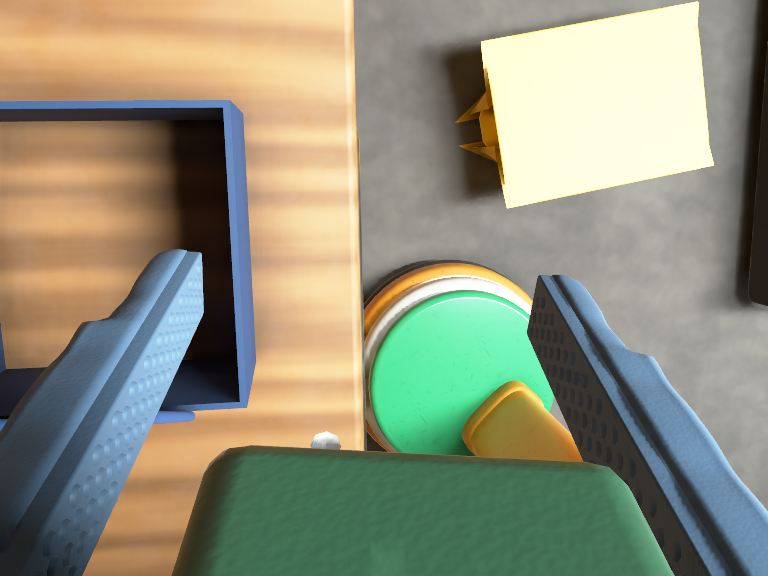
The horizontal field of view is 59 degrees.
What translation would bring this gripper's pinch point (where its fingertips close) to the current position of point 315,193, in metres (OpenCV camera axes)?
(-0.046, -0.070, 0.325)

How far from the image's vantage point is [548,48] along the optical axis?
1.18 meters

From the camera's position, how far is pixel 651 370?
128mm

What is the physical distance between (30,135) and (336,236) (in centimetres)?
21.9

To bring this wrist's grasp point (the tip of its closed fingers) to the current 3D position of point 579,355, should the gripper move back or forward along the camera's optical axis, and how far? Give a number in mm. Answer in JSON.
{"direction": "back", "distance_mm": 34}

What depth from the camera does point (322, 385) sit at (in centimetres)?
51.9

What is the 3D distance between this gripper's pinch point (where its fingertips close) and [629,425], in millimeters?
75

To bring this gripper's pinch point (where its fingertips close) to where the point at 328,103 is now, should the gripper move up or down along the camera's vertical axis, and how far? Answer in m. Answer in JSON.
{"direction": "up", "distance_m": 0.132}

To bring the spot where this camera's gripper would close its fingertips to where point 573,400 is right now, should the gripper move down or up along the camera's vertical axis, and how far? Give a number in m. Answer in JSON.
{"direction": "down", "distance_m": 0.021}

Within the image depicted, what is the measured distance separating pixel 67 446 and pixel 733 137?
159.6cm

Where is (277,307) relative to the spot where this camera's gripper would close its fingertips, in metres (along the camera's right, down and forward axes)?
(-0.075, 0.013, 0.336)

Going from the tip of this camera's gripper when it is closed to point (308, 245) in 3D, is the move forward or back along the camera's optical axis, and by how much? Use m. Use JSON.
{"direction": "forward", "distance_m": 0.331}

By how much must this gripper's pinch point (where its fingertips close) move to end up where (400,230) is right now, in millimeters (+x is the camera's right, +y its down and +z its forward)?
(37, -118, 1218)

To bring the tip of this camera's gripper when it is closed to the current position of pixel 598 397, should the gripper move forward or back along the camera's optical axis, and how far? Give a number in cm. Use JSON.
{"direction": "back", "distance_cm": 4.5}

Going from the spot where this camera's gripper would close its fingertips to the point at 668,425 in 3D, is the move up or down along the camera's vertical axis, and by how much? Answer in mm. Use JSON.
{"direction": "down", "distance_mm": 21}

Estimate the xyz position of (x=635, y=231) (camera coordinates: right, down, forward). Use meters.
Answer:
(0.536, -0.120, 1.452)

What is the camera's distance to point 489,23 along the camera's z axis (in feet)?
4.39

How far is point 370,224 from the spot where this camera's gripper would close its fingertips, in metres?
1.22

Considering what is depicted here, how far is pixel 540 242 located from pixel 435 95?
1.224ft

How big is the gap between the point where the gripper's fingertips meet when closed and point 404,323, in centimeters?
105.0
